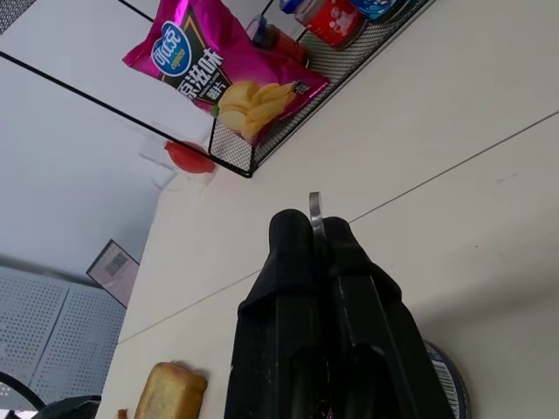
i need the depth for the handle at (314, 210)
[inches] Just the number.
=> 4.0
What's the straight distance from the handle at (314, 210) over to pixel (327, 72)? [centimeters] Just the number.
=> 37.4
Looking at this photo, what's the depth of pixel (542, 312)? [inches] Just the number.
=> 6.3
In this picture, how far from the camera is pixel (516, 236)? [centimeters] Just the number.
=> 18.0
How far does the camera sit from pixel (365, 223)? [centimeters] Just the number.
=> 27.6
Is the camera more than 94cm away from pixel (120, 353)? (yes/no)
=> No
